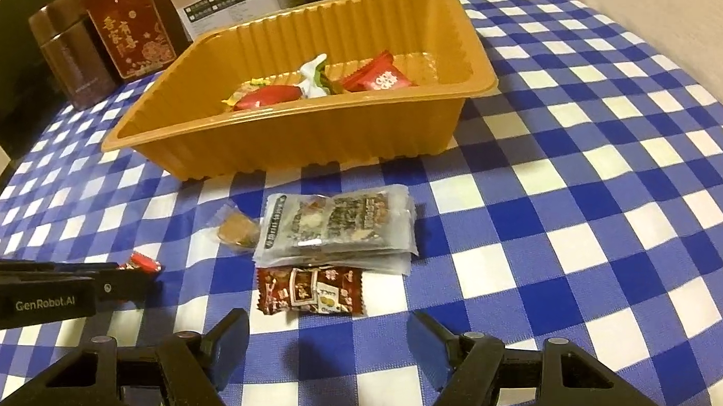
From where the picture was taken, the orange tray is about 23.2 centimeters away.
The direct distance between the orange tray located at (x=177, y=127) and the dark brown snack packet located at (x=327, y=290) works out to 14.3 centimeters.
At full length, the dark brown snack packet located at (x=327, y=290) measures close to 5.3 centimeters.
